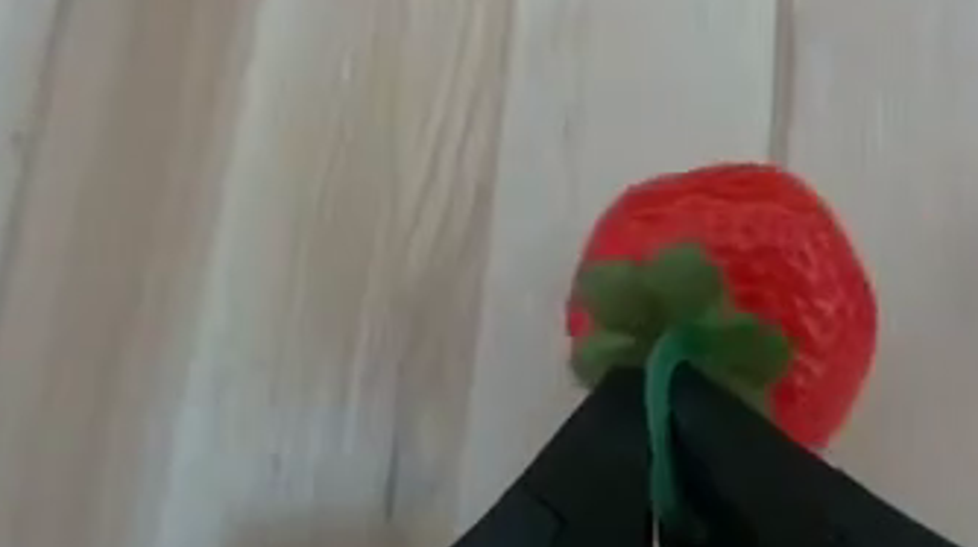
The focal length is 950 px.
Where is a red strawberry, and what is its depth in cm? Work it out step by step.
Location: (739, 212)
Edges: (588, 246), (877, 332)
Apparent size = √((877 - 588)² + (332 - 246)²) = 302 px
Physical size ≈ 3.7 cm
Depth = focal length × physical size / apparent size = 950 × 3.7 / 302 = 11.6 cm
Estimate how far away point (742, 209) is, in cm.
11.6
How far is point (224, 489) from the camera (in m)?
0.142
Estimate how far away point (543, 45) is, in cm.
15.9
